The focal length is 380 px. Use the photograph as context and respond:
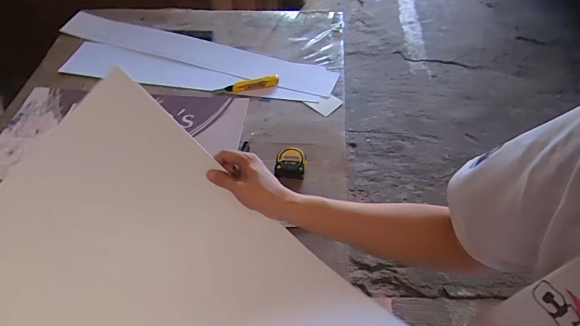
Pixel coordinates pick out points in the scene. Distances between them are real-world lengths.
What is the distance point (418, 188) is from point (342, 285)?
4.192 feet

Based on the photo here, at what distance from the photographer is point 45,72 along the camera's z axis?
42.30 inches

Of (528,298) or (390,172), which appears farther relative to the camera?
(390,172)

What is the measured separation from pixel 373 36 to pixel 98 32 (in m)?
1.739

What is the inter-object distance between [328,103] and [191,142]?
512 millimetres

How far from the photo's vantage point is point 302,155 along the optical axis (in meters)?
0.854

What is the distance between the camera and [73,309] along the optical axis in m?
0.540

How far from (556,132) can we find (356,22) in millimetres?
2448

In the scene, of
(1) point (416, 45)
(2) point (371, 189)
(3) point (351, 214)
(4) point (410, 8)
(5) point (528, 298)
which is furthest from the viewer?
(4) point (410, 8)

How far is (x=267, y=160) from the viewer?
89.9cm

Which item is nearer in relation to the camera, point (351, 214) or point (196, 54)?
point (351, 214)

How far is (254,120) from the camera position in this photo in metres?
0.961

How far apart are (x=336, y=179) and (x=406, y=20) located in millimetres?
2073

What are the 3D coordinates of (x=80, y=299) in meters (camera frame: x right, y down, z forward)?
(-0.302, 0.196, 0.545)

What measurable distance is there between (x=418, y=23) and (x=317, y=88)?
1834mm

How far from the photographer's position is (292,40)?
1.171 m

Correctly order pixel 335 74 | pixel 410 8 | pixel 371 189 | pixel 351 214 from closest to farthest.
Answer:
pixel 351 214 → pixel 335 74 → pixel 371 189 → pixel 410 8

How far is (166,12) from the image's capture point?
124.7 cm

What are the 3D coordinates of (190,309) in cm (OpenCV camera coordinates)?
(-15.0, 22.0, 57.0)

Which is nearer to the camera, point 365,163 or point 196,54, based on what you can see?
point 196,54

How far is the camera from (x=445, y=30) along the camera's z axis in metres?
2.478

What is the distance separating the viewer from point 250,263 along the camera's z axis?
566 millimetres

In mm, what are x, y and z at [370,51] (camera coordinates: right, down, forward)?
(498, -694, 2348)
